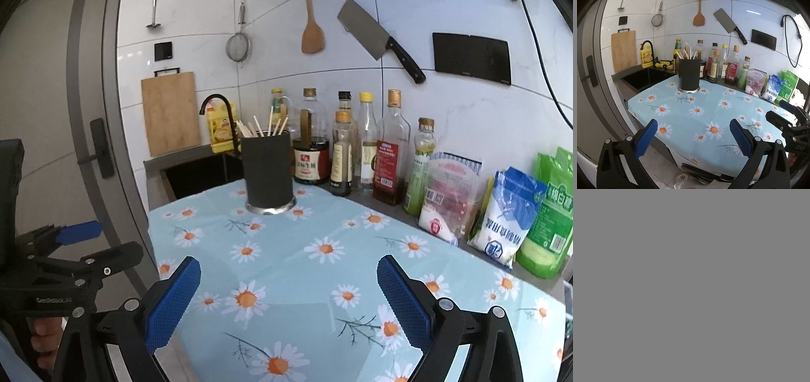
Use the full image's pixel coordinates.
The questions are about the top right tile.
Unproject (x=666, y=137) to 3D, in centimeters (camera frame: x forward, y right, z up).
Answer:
(23.2, -7.9, -12.7)

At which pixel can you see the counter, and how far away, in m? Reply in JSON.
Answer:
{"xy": [722, 116], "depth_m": 0.314}

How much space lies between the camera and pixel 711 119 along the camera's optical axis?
29.8cm

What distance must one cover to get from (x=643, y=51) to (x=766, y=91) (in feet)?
3.452

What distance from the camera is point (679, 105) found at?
0.358 m

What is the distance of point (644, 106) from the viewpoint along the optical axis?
33.2cm

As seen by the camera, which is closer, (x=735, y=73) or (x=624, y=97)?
(x=624, y=97)

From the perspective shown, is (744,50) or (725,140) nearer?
(725,140)

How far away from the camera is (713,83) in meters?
0.543

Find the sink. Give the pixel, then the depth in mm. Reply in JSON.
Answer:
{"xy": [645, 78], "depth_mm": 816}

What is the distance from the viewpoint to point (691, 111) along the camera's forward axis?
333 mm

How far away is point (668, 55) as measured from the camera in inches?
30.80

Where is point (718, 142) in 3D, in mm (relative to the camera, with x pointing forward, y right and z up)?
(226, 71, -137)

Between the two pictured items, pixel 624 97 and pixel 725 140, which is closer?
pixel 725 140

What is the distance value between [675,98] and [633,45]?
0.719 m

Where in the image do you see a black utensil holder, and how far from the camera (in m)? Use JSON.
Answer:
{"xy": [688, 75], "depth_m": 0.397}

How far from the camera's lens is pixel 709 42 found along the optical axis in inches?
21.33

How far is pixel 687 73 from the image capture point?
39.0 cm

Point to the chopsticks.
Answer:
(686, 53)

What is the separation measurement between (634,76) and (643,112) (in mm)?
587
